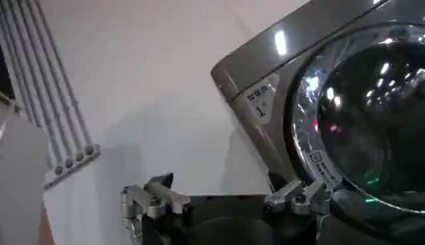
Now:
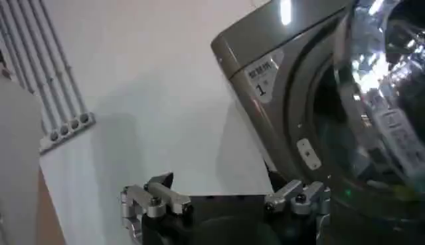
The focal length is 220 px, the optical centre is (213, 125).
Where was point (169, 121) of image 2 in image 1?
[173, 149]
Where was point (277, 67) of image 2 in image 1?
[274, 89]
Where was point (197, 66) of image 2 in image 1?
[198, 95]
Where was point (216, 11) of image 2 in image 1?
[214, 44]
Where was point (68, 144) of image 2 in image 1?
[72, 176]
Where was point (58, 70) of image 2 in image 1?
[65, 105]
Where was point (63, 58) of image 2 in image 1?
[70, 94]
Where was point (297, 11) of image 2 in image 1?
[291, 38]
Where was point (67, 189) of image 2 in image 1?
[69, 224]
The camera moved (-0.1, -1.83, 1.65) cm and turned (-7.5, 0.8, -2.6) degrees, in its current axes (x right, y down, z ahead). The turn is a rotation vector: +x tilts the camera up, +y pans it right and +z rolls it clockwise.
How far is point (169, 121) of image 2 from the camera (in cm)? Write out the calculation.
Same point in image 1: (173, 149)
Lens distortion: small
Corrected for the turn = (173, 149) rotated by (7.5, -0.8, 2.6) degrees = (170, 118)
Parallax in y = 118 - 121 = -3 px, too small to triangulate
Depth by eye: about 149.4 cm
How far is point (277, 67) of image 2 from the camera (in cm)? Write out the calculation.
Same point in image 1: (274, 89)
Lens distortion: small
Corrected for the turn = (274, 89) rotated by (7.5, -0.8, 2.6) degrees = (275, 62)
Parallax in y = 62 - 67 = -5 px, too small to triangulate
Depth by eye: about 62.8 cm
